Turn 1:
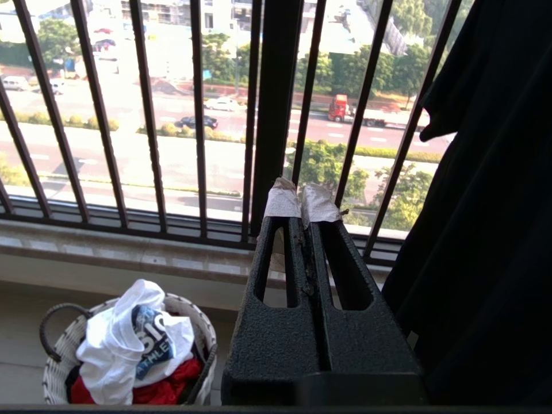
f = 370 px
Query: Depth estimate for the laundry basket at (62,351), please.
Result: ~0.870 metres
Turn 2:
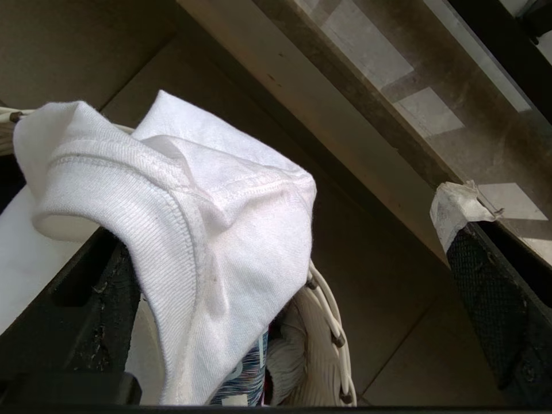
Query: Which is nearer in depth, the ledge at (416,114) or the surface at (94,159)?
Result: the surface at (94,159)
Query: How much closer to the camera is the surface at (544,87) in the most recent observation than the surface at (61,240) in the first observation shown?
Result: 0.875 metres
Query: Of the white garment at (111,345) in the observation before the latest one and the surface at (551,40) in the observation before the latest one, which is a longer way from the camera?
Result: the white garment at (111,345) in the observation before the latest one
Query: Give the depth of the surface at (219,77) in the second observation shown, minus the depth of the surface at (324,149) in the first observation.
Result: -0.434 metres
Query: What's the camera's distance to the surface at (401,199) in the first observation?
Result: ~1.058 metres
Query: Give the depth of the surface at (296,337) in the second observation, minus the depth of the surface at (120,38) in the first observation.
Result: -0.541 metres
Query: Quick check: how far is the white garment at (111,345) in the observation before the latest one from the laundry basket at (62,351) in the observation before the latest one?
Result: ~0.201 metres
